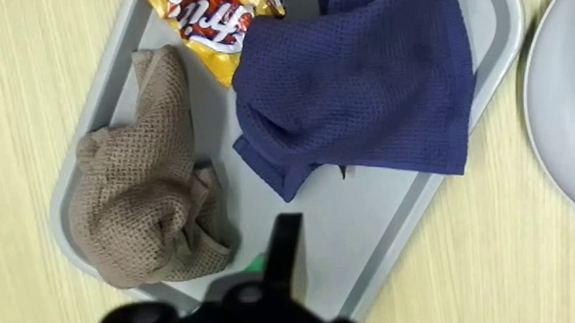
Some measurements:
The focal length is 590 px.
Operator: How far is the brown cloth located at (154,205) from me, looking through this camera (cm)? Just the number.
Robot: 49
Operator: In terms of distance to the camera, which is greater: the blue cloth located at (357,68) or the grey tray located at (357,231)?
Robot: grey tray
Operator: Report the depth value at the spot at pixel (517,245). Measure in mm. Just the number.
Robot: 501
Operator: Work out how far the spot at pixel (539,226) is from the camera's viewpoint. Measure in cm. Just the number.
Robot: 49
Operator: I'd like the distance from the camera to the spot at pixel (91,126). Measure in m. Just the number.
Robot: 0.55
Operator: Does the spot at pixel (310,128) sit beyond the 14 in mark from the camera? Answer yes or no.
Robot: yes
